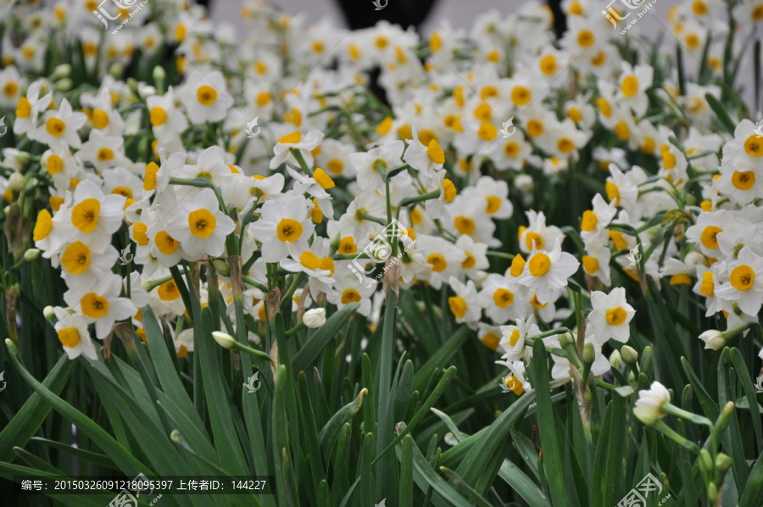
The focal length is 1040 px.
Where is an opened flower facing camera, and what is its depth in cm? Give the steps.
Location: (201, 225)
Endpoints: (196, 196), (206, 253)
Apparent size = √((206 - 196)² + (253 - 196)²) = 58 px
Real size ≈ 3.0 cm
Distance = focal length × real size / apparent size = 1040 × 3.0 / 58 = 53.8 cm
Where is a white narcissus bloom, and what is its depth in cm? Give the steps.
Location: (101, 303)
Endpoints: (66, 291), (133, 314)
Apparent size = √((133 - 66)² + (314 - 291)²) = 71 px
Real size ≈ 3.7 cm
Distance = focal length × real size / apparent size = 1040 × 3.7 / 71 = 54.2 cm
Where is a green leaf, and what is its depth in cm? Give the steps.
Location: (339, 422)
Endpoints: (320, 448), (364, 389)
Apparent size = √((364 - 320)² + (448 - 389)²) = 74 px
Real size ≈ 3.9 cm
Distance = focal length × real size / apparent size = 1040 × 3.9 / 74 = 54.8 cm
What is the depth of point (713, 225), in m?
0.62
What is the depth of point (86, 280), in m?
0.54
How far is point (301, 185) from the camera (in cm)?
56.8
